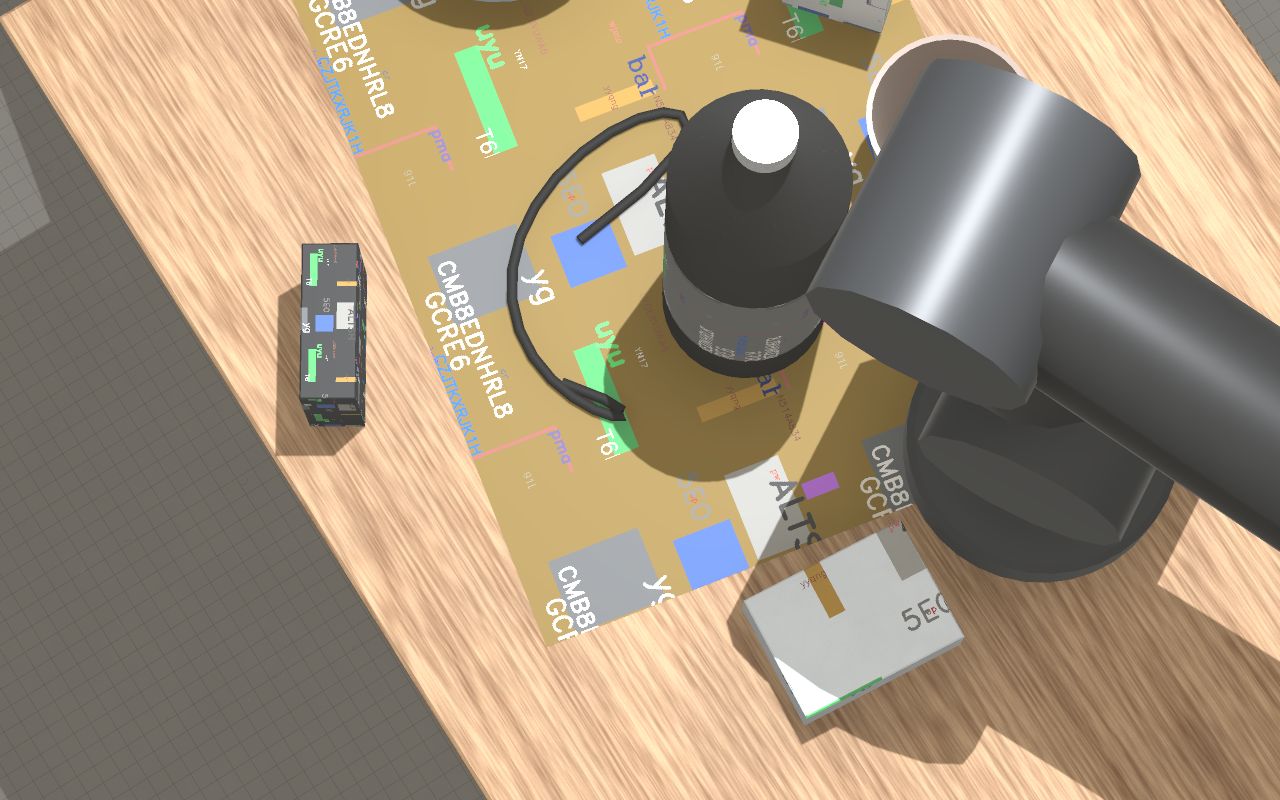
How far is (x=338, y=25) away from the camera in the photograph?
2033mm

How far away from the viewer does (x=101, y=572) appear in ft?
9.061

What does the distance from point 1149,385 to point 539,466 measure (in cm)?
44.5

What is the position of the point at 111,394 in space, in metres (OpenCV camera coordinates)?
(-0.391, -0.004, 2.790)

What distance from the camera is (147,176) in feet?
6.612

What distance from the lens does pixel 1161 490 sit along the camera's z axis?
1.944 m

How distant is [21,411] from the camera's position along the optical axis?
278.7 centimetres

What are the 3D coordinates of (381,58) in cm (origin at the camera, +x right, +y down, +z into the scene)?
(-13.9, -18.4, 203.0)

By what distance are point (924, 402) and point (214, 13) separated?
0.439m

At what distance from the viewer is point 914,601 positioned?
6.358 ft

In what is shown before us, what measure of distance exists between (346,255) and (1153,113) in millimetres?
443

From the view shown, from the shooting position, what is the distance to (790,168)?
5.643 feet

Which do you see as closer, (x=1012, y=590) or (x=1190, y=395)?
(x=1190, y=395)

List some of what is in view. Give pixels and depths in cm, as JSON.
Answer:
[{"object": "box", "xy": [852, 622], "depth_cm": 193.5}]

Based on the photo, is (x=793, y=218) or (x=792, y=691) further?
(x=792, y=691)

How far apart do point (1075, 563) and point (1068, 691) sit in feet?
0.231

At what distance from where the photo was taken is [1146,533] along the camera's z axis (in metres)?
1.975

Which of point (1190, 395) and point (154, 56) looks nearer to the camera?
point (1190, 395)
